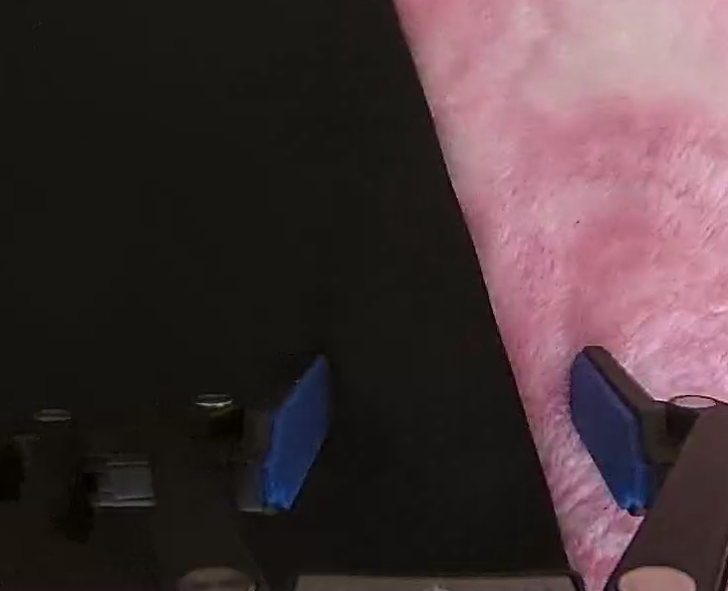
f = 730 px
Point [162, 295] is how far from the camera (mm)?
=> Around 167 millimeters.
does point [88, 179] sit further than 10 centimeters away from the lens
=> yes
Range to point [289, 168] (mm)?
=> Estimated at 160 millimeters.
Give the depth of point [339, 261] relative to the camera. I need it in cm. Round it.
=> Point [339, 261] sits about 16 centimeters away.
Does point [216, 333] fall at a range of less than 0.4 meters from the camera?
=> yes
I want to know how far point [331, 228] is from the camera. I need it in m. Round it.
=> That's 0.16 meters.
